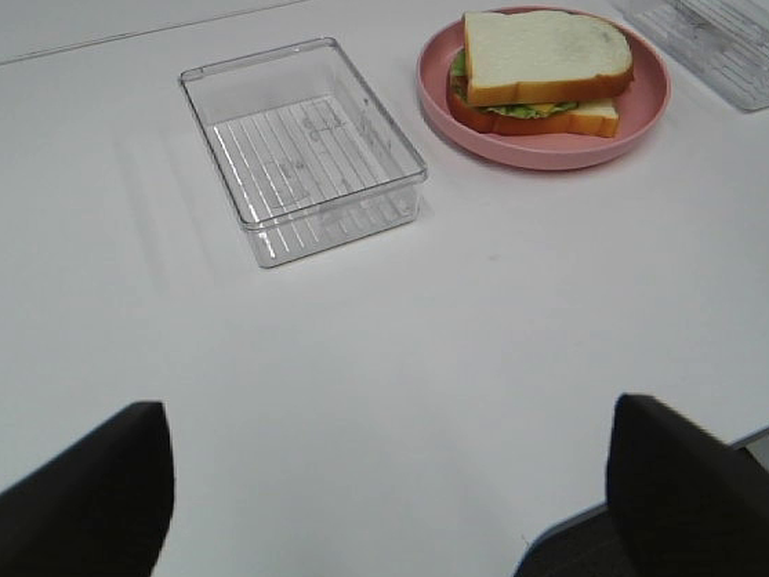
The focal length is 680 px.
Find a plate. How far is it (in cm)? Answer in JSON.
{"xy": [641, 104], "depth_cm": 56.9}
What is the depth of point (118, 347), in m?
0.43
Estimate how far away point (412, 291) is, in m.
0.46
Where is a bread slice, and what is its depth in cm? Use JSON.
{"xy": [546, 54], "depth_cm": 54.9}
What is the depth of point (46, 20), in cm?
68.4
